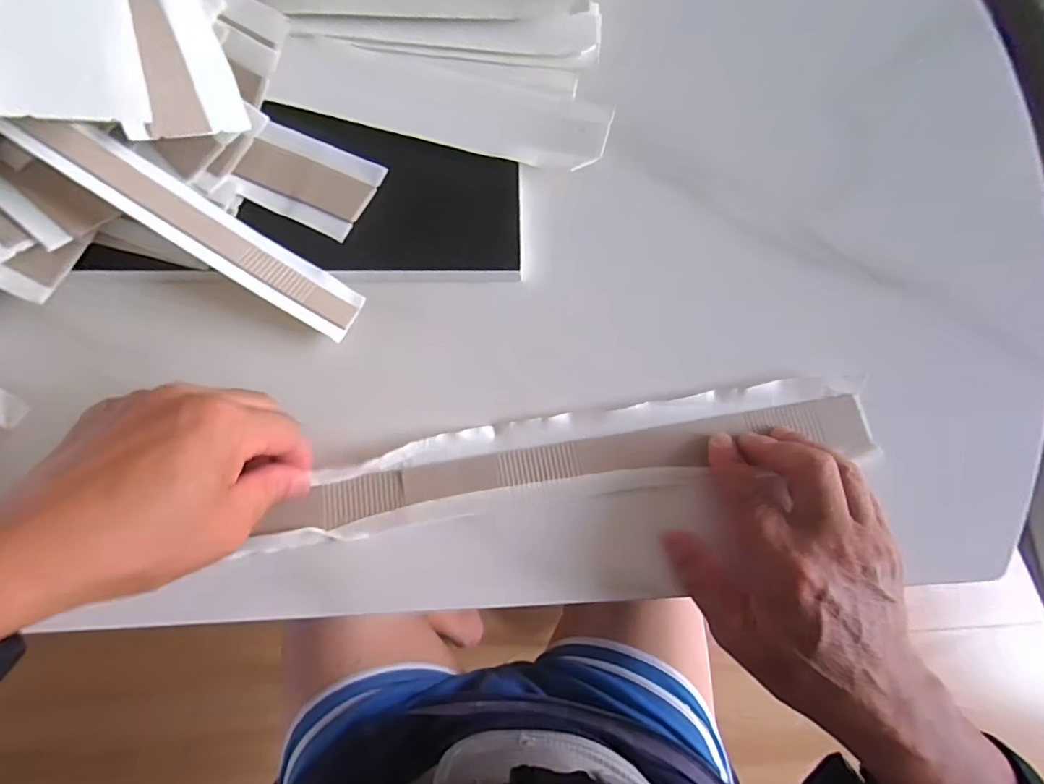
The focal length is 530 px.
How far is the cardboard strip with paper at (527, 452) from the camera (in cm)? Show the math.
Endpoints: (272, 509), (865, 420)
Physical size ~ 36.1 cm
Apparent size = sqrt((865 - 272)**2 + (509 - 420)**2) = 600 px
Distance = focal length * physical size / apparent size = 530 * 36.1 / 600 = 31.9 cm
